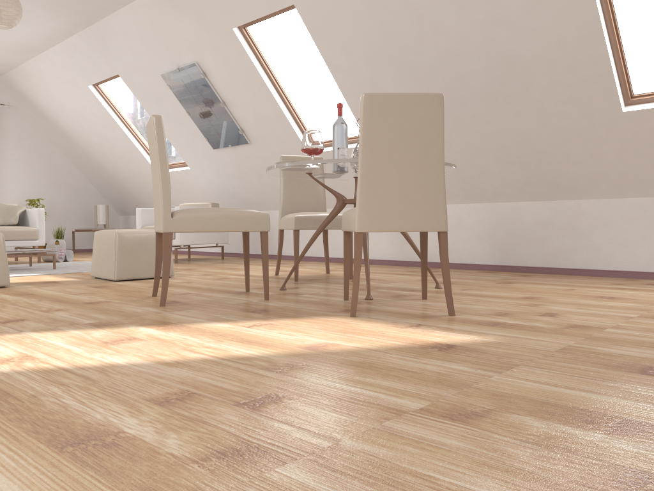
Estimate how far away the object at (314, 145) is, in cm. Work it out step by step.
Opposite edges: (312, 129), (312, 158)
Real size ≈ 16.3 cm
Apparent size = 158 - 129 = 29 px
Focal length ≈ 570 px
Depth = focal length · real size / apparent size = 570 · 16.3 / 29 = 320.4 cm
